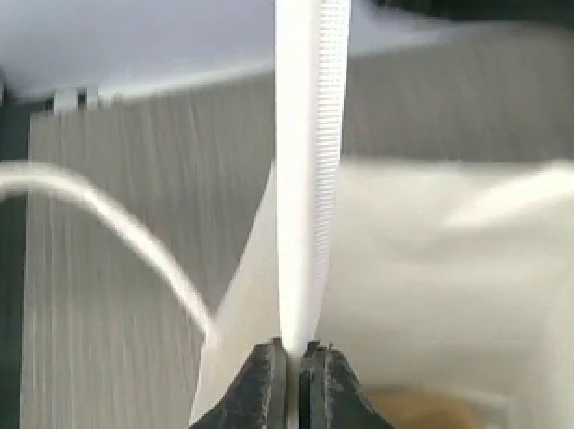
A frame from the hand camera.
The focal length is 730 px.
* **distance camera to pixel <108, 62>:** 67.9 cm
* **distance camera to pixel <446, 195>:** 24.2 cm
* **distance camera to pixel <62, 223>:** 56.2 cm
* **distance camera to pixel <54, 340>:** 50.8 cm
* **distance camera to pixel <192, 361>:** 48.8 cm
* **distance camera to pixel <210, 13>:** 65.1 cm
